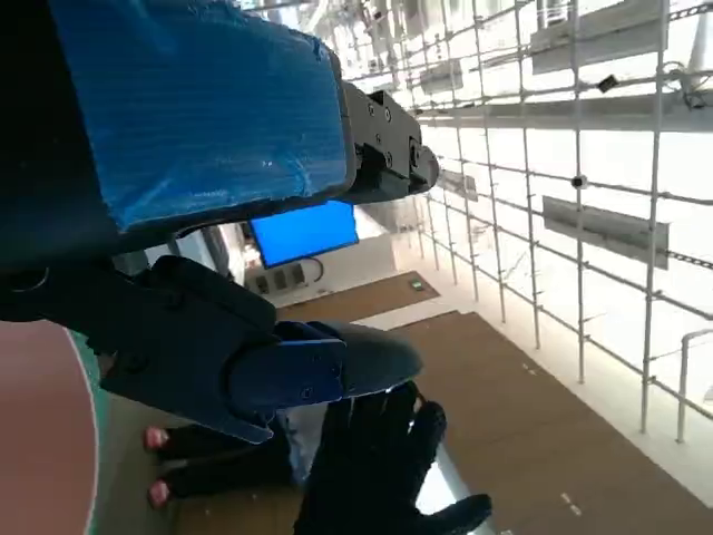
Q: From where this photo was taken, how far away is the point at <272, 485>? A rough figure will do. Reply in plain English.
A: The point at <272, 485> sits 96 in from the camera.
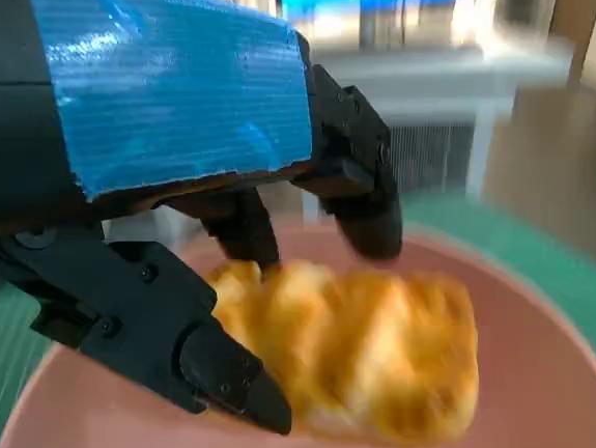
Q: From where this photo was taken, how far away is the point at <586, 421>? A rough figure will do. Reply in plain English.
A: The point at <586, 421> sits 5 in from the camera.
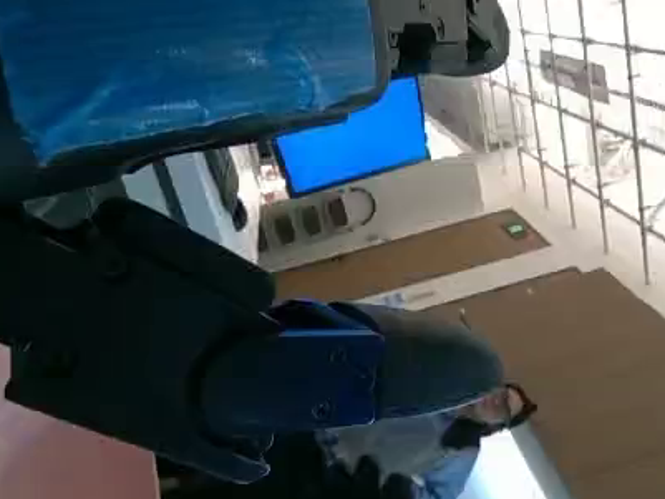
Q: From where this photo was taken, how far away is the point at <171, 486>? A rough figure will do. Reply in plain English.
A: The point at <171, 486> sits 99 in from the camera.
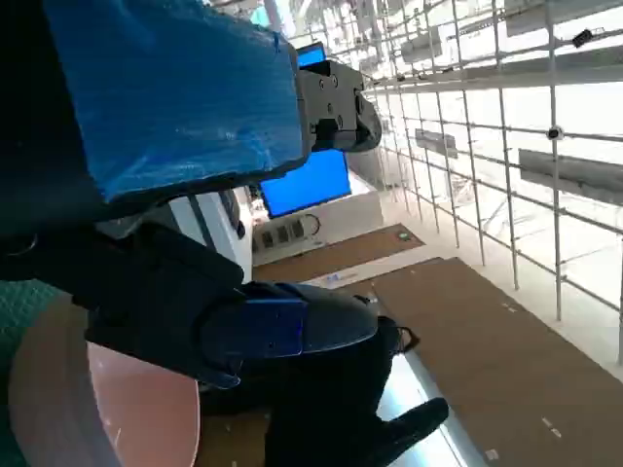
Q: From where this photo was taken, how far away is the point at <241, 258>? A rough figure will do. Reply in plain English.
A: The point at <241, 258> sits 54 in from the camera.
